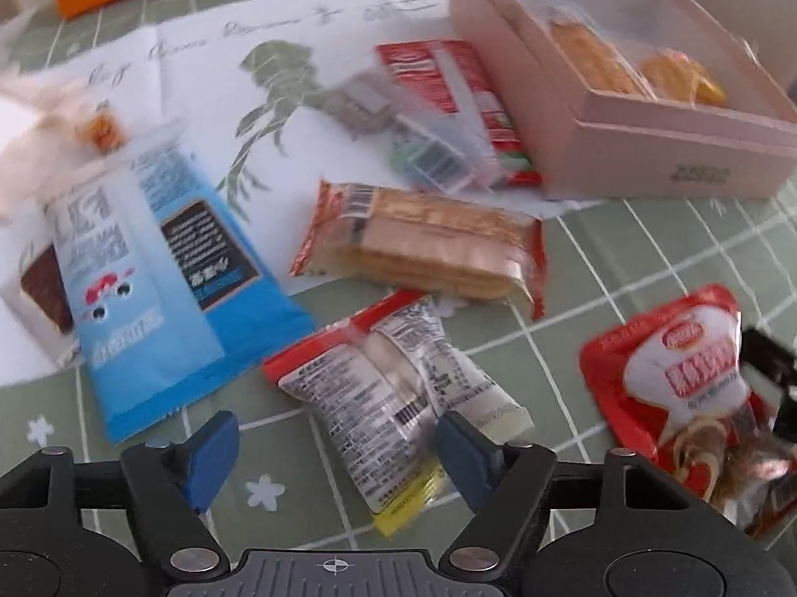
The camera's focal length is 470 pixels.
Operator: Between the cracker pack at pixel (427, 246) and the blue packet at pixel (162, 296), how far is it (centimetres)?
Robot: 11.0 centimetres
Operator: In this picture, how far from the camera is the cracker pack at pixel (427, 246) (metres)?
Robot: 0.184 metres
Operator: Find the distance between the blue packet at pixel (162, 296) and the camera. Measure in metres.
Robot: 0.186 metres
